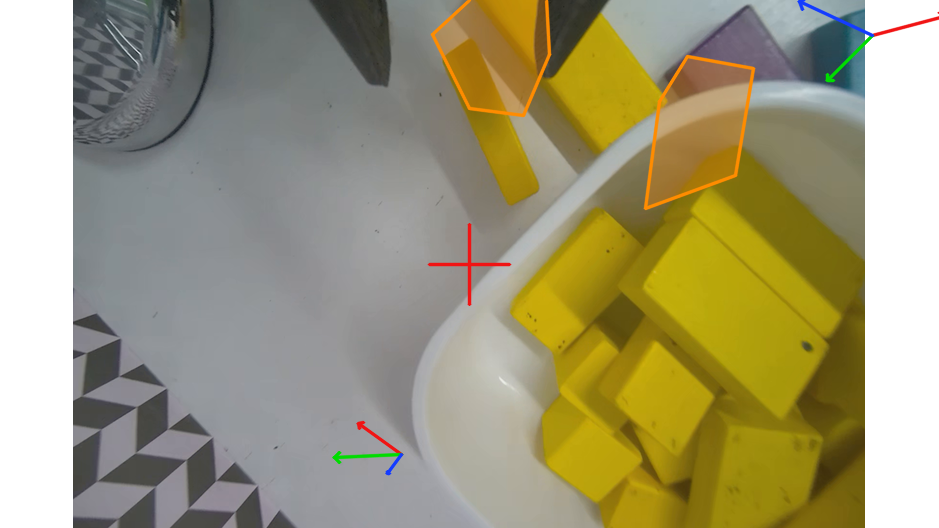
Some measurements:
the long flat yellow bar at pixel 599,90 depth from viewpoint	13 cm
